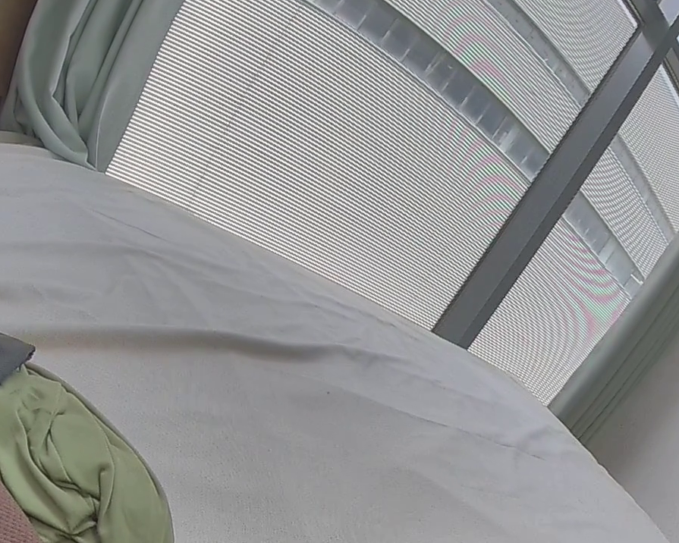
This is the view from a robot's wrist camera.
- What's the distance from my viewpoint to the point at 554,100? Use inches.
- It's about 54.3 in away.
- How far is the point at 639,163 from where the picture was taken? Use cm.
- It's 145.5 cm away.
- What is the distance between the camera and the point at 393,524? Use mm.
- Maybe 300 mm.
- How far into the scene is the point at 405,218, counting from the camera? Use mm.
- 1371 mm from the camera.
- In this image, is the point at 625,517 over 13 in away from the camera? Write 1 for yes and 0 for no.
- 1
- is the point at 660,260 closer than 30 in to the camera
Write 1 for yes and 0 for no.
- 0
